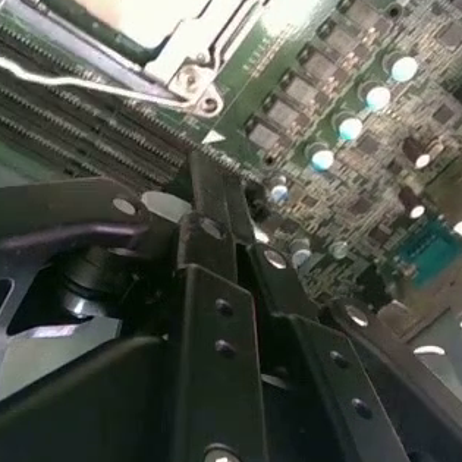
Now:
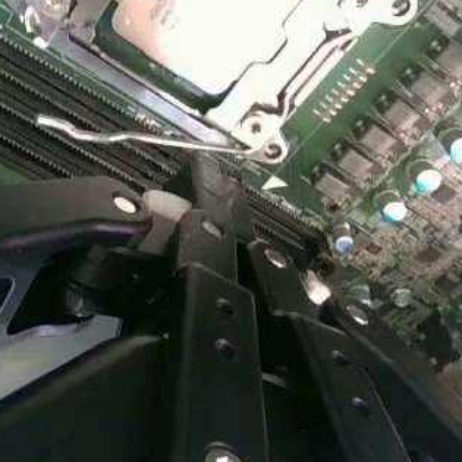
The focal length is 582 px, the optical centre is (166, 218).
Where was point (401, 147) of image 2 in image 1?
[323, 98]
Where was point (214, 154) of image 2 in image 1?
[155, 108]
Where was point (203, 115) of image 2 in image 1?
[142, 69]
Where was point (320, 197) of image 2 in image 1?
[256, 150]
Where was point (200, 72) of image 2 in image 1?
[137, 29]
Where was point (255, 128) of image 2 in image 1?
[191, 81]
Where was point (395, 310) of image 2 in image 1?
[334, 263]
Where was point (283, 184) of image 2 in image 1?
[221, 137]
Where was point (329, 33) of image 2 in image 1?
out of view
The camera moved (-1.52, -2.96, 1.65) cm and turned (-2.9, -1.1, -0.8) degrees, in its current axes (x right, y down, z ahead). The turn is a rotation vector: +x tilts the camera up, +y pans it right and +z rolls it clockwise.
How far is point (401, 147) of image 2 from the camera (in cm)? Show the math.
In image 1: (323, 98)
Lens distortion: small
Without the rotation = (323, 98) rotated by (2.9, 1.1, 0.8) degrees = (339, 69)
Shift in y = 69 - 147 = -78 px
Pixels from centre = 69 - 218 = -149 px
Depth = (focal length * move down - pixels from centre * move ahead) / shift = (582 * (-2.96) - (-149) * 1.65) / (-78) = (-1722.72 - (-245.85)) / (-78) = -1476.87 / (-78) = 18.9 cm
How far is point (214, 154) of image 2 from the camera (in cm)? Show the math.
In image 1: (155, 108)
Lens distortion: small
Without the rotation = (155, 108) rotated by (2.9, 1.1, 0.8) degrees = (168, 77)
Shift in y = 77 - 154 = -77 px
Pixels from centre = 77 - 218 = -141 px
Depth = (focal length * move down - pixels from centre * move ahead) / shift = (582 * (-2.96) - (-141) * 1.65) / (-77) = (-1722.72 - (-232.65)) / (-77) = -1490.07 / (-77) = 19.4 cm
